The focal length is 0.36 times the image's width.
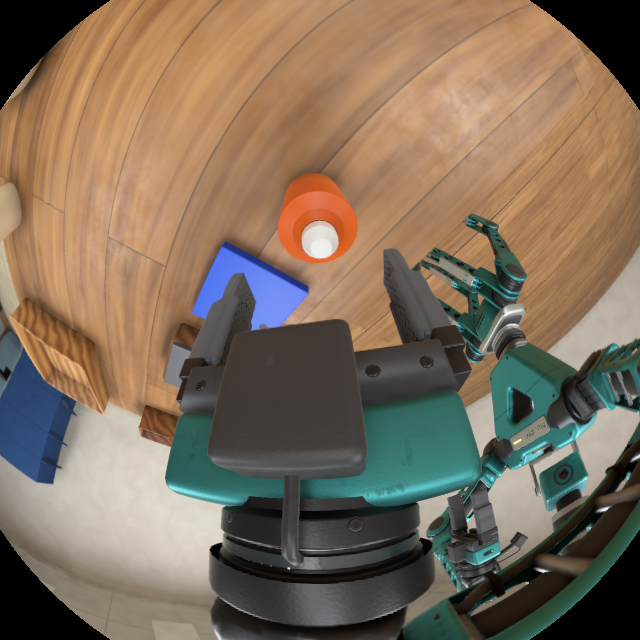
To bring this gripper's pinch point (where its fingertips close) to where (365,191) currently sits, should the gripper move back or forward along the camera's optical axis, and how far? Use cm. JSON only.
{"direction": "forward", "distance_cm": 11.0}

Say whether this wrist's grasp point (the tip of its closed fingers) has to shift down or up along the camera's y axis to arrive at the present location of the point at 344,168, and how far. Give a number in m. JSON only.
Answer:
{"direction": "up", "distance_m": 0.158}

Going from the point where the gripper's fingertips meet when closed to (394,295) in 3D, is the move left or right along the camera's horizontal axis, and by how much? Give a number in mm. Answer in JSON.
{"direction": "right", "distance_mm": 47}

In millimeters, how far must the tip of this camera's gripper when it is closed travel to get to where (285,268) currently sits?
199

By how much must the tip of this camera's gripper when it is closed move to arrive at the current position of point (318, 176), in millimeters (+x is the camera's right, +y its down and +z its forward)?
(2, -129, 67)

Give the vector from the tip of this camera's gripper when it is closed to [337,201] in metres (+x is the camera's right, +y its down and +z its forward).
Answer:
(0.017, -0.065, 0.013)

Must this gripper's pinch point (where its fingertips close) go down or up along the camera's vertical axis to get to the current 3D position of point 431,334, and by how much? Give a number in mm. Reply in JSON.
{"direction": "down", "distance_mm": 36}

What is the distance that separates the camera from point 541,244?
1.188 metres

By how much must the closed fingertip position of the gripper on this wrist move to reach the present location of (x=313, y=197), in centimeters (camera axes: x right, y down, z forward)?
(-0.2, -6.7, 0.9)

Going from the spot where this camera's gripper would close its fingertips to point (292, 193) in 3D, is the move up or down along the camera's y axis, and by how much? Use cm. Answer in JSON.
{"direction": "up", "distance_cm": 8.4}

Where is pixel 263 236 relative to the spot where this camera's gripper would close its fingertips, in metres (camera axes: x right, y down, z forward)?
(-0.076, -0.087, 0.146)

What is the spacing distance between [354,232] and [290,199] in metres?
0.062

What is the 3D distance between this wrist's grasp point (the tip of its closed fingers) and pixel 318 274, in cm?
20.3

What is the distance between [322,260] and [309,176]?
0.350 feet

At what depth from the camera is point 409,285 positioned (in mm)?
110

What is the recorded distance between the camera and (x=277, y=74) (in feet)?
0.490

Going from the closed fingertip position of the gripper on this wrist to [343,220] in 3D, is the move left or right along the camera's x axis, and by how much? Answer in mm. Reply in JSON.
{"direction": "right", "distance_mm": 23}

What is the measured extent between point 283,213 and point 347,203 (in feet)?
0.175

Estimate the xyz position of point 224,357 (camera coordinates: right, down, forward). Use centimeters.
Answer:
(-4.9, 1.9, 11.1)

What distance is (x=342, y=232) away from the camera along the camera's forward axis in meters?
0.181
